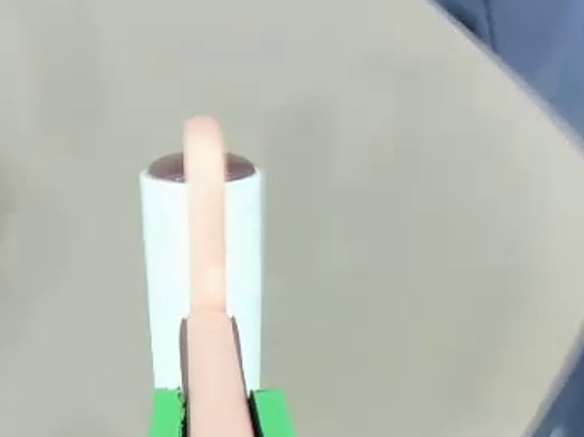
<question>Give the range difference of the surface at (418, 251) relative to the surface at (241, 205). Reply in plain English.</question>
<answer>It's 11.9 inches deeper.</answer>
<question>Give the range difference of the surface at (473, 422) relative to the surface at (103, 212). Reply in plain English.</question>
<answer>It's 3.4 inches deeper.</answer>
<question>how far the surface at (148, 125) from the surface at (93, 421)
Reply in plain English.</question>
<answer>Best guess: 8.9 inches.</answer>
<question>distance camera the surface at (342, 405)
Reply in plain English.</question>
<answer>I'd estimate 18.9 inches.</answer>
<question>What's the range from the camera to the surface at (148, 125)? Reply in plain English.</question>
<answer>It's 17.5 inches away.</answer>
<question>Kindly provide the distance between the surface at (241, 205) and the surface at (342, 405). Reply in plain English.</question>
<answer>They're about 12.7 inches apart.</answer>
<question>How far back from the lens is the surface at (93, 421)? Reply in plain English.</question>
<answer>About 16.6 inches from the camera.</answer>
